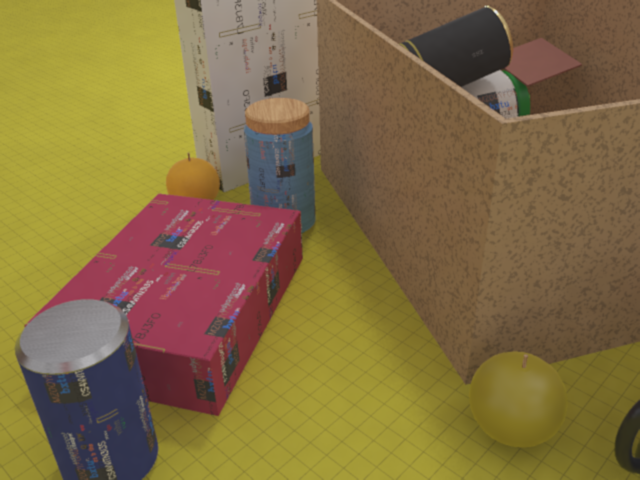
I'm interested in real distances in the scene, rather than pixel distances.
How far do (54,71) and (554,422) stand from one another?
1.102 m

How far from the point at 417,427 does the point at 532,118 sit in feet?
0.768

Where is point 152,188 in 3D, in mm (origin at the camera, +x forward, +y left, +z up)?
(794, 209, 64)

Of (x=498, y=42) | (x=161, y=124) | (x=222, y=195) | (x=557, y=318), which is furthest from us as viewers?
(x=161, y=124)

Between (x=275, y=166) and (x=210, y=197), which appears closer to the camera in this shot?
(x=275, y=166)

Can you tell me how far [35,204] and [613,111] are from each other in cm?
64.2

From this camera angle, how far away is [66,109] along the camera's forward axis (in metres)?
1.029

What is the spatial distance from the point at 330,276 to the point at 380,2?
0.329 meters

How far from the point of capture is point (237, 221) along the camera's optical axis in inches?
24.00

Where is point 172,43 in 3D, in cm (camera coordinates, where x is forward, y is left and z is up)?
(133.5, 30.9, 41.1)

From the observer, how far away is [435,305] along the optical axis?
0.535 meters

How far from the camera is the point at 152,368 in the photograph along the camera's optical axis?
47.3cm

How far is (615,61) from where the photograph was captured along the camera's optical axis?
694 millimetres

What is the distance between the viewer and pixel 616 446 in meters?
0.388

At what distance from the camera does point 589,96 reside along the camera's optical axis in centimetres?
74.4

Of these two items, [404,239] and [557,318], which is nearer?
[557,318]

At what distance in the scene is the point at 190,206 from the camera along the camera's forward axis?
2.086ft

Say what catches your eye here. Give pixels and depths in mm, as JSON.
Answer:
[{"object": "jar", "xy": [281, 156], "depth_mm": 632}, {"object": "tile", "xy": [539, 62], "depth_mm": 725}]
